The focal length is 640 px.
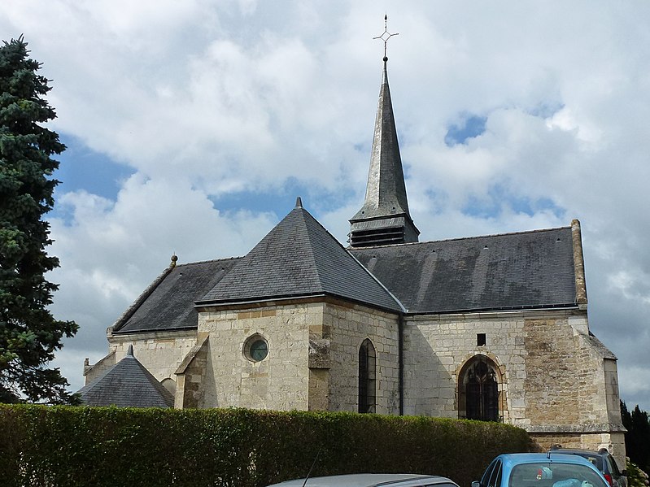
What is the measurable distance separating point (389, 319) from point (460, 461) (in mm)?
6057

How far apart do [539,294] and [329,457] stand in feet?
34.4

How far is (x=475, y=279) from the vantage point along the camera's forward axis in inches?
839

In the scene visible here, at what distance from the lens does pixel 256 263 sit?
19.2 m

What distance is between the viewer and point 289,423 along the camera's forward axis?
37.6ft

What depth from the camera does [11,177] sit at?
13156mm

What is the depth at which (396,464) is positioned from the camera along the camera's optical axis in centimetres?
1305

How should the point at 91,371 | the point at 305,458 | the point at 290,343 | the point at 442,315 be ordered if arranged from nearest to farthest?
the point at 305,458 < the point at 290,343 < the point at 442,315 < the point at 91,371

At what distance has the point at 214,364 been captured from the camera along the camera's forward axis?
1817 centimetres

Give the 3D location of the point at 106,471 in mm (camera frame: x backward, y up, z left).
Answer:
(-9328, -3338, 3195)

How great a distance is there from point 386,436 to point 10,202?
9.15 m

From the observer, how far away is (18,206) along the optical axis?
13250 mm

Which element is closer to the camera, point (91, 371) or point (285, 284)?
point (285, 284)

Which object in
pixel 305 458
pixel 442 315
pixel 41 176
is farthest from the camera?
pixel 442 315

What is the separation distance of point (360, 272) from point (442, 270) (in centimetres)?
324

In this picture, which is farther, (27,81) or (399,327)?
(399,327)

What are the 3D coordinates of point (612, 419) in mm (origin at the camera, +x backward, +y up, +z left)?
(-17688, -4883, -8003)

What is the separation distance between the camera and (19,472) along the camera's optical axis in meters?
8.50

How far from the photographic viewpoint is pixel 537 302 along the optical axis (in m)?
19.4

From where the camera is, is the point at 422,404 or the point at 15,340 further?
the point at 422,404

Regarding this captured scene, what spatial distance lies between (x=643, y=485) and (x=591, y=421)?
278 centimetres

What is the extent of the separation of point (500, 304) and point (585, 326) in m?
2.52

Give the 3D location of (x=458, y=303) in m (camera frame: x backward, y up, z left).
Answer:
(-20.47, -1.94, -4.29)
